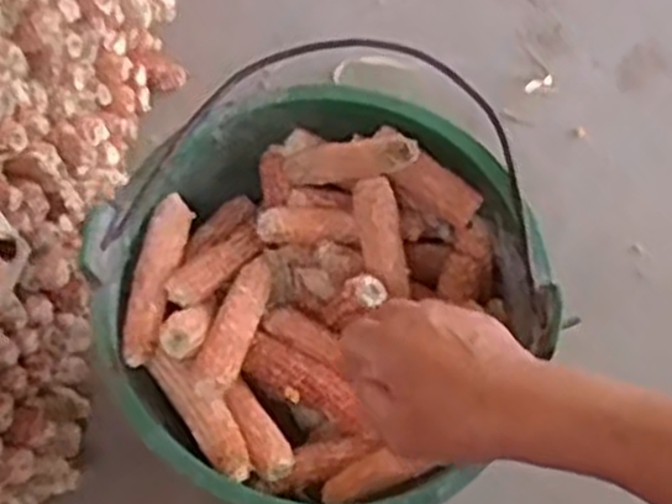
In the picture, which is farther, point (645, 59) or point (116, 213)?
point (645, 59)

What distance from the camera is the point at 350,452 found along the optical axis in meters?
0.656

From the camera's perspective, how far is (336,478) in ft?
2.122

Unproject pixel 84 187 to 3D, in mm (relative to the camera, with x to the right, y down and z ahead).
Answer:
(-225, -58, 864)

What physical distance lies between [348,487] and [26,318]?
1.022ft

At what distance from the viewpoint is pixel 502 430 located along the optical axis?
475 millimetres

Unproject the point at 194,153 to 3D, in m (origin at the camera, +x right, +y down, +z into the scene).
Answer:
(-0.104, -0.072, 0.710)

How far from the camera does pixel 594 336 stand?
897 mm

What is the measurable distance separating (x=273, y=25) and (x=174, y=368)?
1.597 feet

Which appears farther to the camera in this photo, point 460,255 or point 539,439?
point 460,255

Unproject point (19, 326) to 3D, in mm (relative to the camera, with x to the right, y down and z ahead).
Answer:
(-254, 60, 777)

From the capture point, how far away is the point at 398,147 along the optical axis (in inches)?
26.62

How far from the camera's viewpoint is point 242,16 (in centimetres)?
101.8

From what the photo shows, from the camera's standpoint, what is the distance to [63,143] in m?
0.815

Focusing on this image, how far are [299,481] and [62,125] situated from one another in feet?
1.268

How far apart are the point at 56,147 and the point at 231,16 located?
0.287m

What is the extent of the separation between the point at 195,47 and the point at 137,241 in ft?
1.209

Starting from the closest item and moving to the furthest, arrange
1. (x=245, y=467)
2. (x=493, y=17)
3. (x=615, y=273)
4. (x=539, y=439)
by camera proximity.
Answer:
(x=539, y=439), (x=245, y=467), (x=615, y=273), (x=493, y=17)

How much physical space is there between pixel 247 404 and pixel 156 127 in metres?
0.416

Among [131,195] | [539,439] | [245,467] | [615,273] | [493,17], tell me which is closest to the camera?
[539,439]

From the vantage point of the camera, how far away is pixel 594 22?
40.25 inches

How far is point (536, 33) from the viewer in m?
0.996

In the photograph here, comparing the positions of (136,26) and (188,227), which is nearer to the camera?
(188,227)
